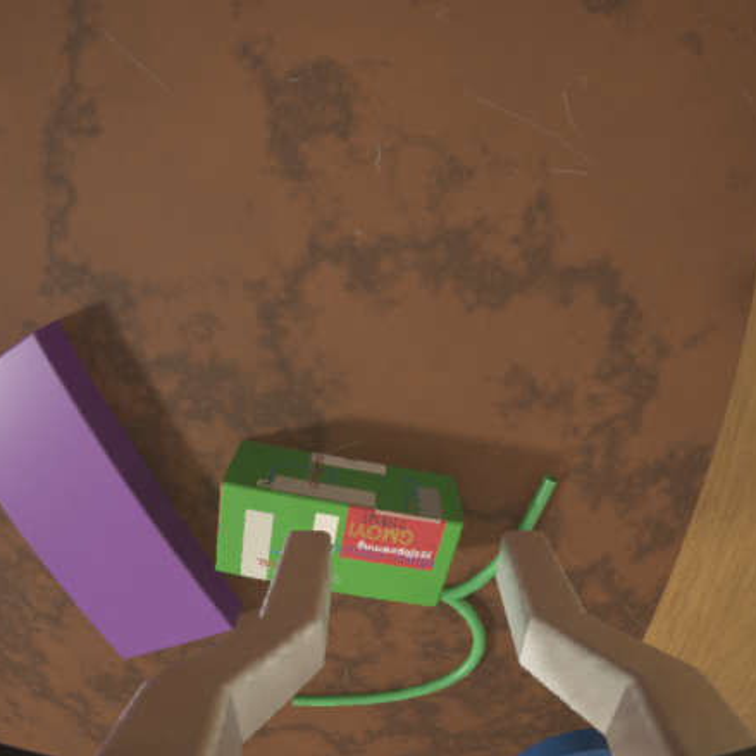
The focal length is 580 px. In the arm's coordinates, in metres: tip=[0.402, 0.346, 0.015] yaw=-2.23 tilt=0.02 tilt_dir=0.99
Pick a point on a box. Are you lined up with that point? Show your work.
Box: at (352, 501)
Going straight down, the gripper lands at: (401, 376)
Gap right in the image ~ -0.017 m
Gap up in the image ~ -0.036 m
Image right, in the arm's axes = (cos(yaw), sin(yaw)) = (cos(-2.23), sin(-2.23)) = (-0.612, -0.790)
Image up, in the arm's axes = (-sin(yaw), cos(yaw)) = (0.790, -0.612)
Move = gap right * image right + gap up * image up = -0.017 * (-0.612, -0.790) + (-0.036) * (0.790, -0.612) = (-0.018, 0.035) m
New position = tip + move = (0.402, 0.346) + (-0.018, 0.035) = (0.384, 0.381) m
Length of the move = sqrt((-0.018)**2 + 0.035**2) = 0.039 m
Lined up (within 0.02 m)? 0.039 >= 0.02, so no
